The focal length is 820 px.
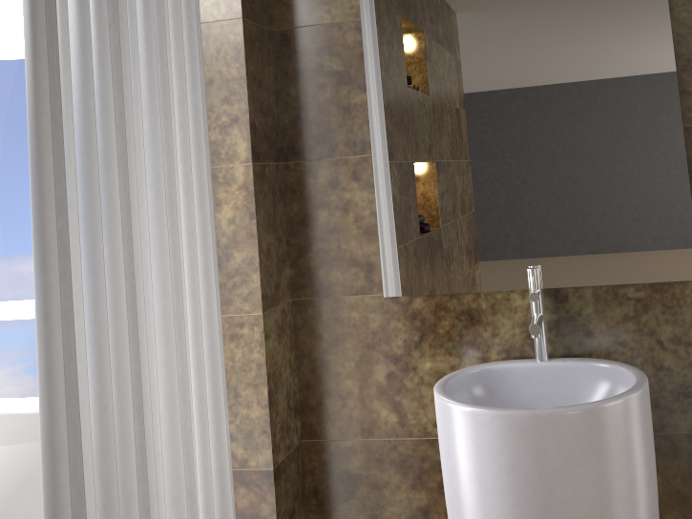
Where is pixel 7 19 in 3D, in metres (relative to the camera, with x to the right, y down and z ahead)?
(-0.84, -0.59, 2.03)

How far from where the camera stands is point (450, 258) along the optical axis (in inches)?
82.2

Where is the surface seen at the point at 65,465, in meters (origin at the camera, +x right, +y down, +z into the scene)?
(-0.38, 0.27, 1.21)

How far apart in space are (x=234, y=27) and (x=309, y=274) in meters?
0.67

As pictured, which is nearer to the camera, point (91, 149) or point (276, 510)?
point (91, 149)

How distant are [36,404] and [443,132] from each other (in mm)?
1176

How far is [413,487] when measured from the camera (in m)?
2.19

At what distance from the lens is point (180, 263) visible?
1.58 meters

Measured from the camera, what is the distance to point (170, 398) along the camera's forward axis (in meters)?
1.51

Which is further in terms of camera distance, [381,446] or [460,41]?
[381,446]

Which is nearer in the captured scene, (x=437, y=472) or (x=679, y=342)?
(x=679, y=342)

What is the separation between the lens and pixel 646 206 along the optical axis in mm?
1944

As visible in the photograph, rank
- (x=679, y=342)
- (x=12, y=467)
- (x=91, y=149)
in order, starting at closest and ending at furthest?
(x=91, y=149), (x=679, y=342), (x=12, y=467)

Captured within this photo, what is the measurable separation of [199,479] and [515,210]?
0.94 meters

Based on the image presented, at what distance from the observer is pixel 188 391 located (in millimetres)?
1568

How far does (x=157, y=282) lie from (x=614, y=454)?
0.92m

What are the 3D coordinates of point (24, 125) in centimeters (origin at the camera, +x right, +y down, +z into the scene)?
(-79, -33, 206)

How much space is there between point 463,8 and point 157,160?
0.94 m

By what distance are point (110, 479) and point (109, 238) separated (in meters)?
0.35

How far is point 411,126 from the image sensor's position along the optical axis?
6.82 ft

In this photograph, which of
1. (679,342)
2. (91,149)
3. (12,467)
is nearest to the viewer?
(91,149)

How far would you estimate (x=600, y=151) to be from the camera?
6.42 feet

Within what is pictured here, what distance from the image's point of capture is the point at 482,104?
2022mm
